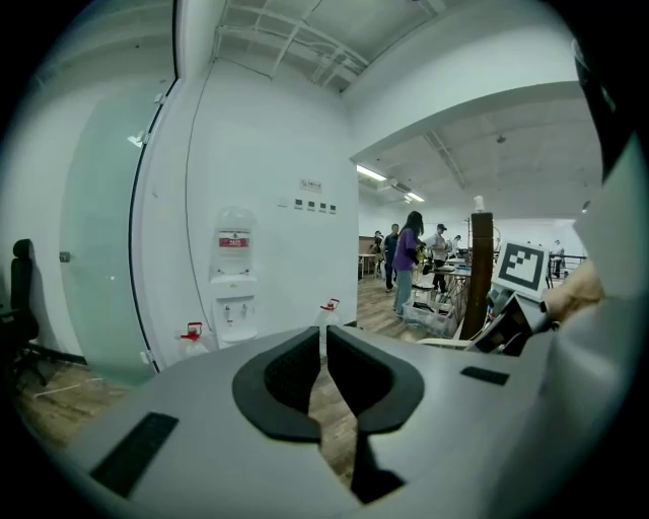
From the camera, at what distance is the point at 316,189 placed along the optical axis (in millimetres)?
1412

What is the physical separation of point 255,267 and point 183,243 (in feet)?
1.84

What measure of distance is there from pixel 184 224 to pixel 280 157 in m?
0.95

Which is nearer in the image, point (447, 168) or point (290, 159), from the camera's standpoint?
point (290, 159)

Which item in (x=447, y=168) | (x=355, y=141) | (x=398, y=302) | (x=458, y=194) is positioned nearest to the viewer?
(x=355, y=141)

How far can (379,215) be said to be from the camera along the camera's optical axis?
187.00 inches

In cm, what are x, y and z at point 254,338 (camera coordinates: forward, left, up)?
(90.2, 46.6, -54.8)

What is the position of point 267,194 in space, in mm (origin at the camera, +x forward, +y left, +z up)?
(1161, 463, 512)

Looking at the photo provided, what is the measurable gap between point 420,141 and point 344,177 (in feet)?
8.65

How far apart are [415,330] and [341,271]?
1.23m

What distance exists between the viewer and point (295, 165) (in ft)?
4.18

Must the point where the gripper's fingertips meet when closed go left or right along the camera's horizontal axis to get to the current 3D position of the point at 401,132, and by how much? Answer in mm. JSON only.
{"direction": "right", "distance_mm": 694}

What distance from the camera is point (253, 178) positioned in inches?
42.67

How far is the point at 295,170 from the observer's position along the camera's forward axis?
127.7 centimetres

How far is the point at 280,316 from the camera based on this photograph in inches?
50.76

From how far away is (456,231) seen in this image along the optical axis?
169.94 inches

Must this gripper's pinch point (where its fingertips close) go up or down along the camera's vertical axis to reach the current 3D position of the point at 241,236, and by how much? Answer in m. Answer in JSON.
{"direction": "up", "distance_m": 0.177}

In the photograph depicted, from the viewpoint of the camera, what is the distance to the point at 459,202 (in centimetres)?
421.8

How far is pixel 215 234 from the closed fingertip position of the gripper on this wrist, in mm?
1013

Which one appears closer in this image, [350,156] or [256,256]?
[256,256]

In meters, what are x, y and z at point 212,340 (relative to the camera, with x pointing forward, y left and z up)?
(0.826, 0.754, -0.569)

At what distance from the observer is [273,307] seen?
125.1 cm

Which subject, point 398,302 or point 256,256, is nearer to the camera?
point 256,256

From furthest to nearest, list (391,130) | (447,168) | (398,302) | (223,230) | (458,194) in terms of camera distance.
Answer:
(458,194), (447,168), (398,302), (391,130), (223,230)

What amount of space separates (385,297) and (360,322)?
1.31 meters

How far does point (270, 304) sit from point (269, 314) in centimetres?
9.3

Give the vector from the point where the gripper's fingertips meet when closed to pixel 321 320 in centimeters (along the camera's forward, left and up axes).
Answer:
(125.3, 2.5, -54.9)
